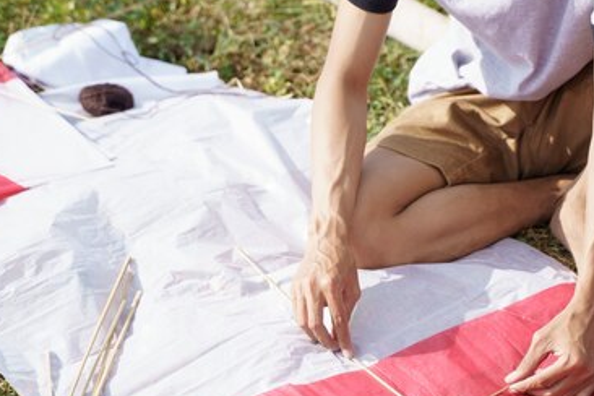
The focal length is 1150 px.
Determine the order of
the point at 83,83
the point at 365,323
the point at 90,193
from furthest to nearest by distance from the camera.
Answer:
the point at 83,83
the point at 90,193
the point at 365,323

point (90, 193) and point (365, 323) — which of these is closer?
point (365, 323)

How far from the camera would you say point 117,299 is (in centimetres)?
246

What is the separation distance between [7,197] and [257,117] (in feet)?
2.27

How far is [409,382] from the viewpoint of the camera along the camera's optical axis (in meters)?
2.17

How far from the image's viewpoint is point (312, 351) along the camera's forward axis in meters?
2.26

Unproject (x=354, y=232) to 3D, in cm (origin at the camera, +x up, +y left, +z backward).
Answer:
(-7, -12, -243)

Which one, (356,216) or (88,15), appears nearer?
(356,216)

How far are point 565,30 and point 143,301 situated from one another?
1036 millimetres

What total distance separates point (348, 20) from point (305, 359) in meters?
0.70

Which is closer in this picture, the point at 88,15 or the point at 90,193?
the point at 90,193

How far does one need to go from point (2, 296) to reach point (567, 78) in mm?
1301

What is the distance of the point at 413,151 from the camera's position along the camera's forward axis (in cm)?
259

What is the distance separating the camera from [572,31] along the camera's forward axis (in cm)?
229

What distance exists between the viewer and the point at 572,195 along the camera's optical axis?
251 cm

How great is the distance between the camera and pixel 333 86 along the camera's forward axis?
94.4 inches

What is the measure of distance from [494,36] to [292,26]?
1.49 meters

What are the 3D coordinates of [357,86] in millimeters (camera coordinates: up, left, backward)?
(232, -128, -2415)

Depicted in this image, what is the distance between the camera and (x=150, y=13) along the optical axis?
3896 millimetres

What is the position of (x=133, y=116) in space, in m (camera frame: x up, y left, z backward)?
(0.22, 0.45, -3.18)

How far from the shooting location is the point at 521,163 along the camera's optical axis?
269cm

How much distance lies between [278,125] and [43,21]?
1044 mm

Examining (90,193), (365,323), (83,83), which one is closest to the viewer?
(365,323)
